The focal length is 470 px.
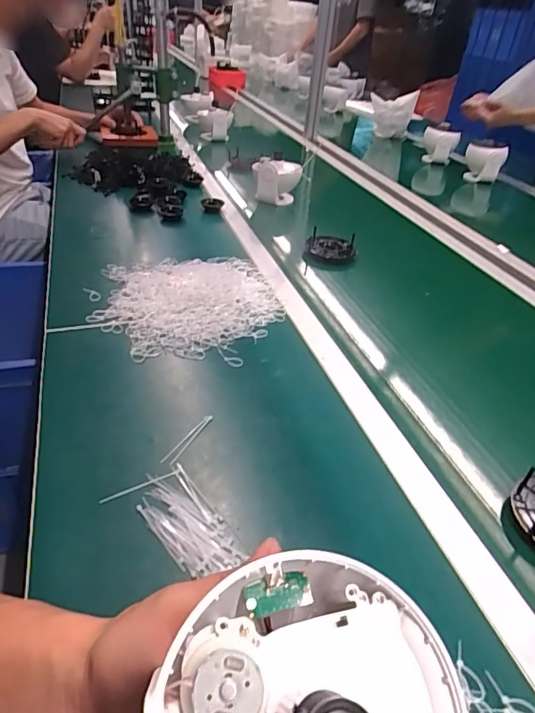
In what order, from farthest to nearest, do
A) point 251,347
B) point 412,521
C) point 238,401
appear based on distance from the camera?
1. point 251,347
2. point 238,401
3. point 412,521

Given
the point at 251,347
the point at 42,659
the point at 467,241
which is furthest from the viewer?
the point at 467,241

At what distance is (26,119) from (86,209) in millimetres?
314

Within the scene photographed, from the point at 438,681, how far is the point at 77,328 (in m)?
0.600

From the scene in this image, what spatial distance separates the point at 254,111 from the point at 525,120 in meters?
1.145

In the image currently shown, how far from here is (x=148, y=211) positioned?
1.010 m

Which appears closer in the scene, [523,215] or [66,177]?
[66,177]

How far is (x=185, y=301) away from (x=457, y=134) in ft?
4.081

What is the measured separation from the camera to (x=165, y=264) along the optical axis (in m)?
0.799

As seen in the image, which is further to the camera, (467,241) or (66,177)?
(66,177)

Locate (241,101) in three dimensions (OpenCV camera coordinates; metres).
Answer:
(-0.114, -1.129, 2.088)

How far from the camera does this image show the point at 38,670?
9.65 inches

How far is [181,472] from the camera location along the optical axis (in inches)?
18.55

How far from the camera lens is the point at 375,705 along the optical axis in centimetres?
18.8

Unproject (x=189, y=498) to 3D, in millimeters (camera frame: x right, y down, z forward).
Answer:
(-74, 135, 448)

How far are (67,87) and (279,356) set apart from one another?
2267mm

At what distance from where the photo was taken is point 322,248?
0.919m

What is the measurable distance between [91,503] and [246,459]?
156 mm

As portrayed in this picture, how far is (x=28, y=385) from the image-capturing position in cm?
86.7

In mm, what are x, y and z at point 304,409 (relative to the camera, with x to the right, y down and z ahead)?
(44, 64, 563)

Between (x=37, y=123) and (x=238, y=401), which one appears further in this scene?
(x=37, y=123)

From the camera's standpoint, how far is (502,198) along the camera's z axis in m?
1.460

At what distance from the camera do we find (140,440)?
1.651 feet
